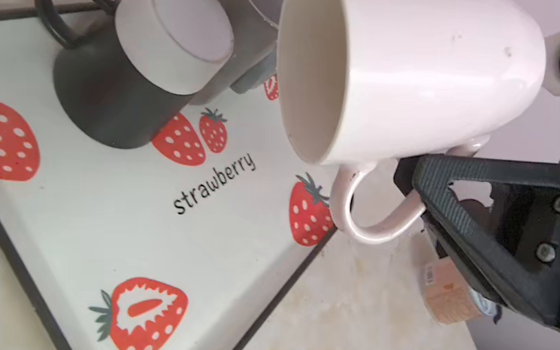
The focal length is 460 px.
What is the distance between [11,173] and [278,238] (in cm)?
22.8

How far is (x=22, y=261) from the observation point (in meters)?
0.255

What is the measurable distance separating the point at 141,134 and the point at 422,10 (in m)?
0.227

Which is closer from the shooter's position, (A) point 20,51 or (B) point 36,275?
(B) point 36,275

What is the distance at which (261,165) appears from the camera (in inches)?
17.81

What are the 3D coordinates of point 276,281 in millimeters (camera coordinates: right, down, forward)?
(-2, 84, 413)

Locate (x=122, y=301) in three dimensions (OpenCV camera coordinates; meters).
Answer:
(-0.099, 0.073, 0.305)

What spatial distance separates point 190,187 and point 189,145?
36 mm

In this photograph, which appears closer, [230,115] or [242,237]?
[242,237]

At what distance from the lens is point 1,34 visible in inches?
11.65

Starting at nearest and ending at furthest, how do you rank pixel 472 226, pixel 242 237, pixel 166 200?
pixel 472 226
pixel 166 200
pixel 242 237

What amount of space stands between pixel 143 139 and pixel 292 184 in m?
0.178

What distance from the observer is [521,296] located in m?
0.198

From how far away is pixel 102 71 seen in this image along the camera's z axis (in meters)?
0.298

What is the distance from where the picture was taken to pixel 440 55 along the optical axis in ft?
0.531

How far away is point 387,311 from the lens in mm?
528

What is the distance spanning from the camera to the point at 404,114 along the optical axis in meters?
0.167

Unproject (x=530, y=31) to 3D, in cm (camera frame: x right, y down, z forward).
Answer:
(10.4, -5.6, 18.4)

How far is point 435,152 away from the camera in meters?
0.209

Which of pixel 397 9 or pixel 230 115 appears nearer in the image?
pixel 397 9

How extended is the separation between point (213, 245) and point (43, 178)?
135mm

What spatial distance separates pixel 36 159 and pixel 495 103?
0.264m

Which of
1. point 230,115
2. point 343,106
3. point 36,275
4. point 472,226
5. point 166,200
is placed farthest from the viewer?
point 230,115
